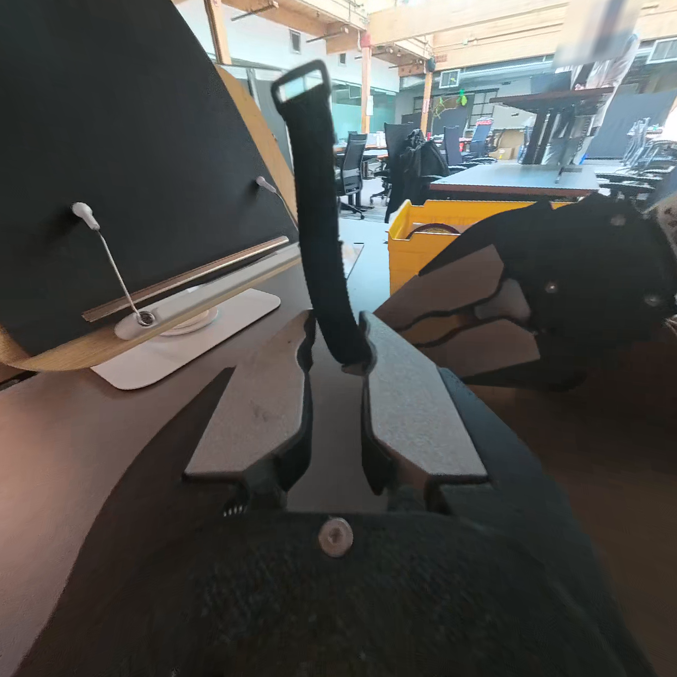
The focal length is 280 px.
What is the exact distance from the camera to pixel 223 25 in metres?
4.494

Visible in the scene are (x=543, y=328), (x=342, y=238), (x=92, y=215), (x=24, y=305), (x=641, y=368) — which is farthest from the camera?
(x=342, y=238)

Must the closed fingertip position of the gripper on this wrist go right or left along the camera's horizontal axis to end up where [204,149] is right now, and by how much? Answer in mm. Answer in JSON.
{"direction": "left", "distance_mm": 138}

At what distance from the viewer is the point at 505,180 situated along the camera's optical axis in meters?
1.545

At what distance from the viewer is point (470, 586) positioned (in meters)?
0.044

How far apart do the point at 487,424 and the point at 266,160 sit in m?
0.391

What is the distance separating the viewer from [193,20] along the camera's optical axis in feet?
15.677

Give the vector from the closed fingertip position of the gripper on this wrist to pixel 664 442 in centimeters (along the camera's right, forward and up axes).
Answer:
(24.6, 6.1, -9.3)

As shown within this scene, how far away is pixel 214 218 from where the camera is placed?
28.4 cm

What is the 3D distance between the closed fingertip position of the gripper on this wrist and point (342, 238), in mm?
573

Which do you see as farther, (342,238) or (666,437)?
(342,238)

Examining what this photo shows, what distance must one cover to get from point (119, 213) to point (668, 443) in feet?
1.498

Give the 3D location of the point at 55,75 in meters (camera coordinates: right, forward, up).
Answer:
(-0.213, 0.214, 0.198)

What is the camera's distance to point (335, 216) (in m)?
0.091

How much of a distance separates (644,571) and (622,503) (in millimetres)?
38

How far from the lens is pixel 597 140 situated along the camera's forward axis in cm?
439.2

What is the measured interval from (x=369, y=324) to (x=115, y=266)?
194mm

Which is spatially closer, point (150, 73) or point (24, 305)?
point (24, 305)

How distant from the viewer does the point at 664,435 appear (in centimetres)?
21.9

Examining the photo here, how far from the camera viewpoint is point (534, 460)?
0.218 ft

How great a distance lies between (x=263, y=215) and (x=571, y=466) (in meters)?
0.367

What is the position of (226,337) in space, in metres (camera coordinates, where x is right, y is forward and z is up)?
(-0.136, 0.345, 0.001)

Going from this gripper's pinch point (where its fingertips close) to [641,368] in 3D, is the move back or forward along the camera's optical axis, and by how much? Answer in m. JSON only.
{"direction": "forward", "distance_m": 0.082}

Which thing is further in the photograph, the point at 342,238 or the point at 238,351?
the point at 342,238

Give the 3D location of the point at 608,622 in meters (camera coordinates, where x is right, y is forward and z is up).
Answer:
(0.042, 0.044, -0.044)

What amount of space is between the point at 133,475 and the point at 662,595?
24.7 centimetres

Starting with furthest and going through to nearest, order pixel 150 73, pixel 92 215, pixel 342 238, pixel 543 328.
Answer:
pixel 342 238
pixel 150 73
pixel 92 215
pixel 543 328
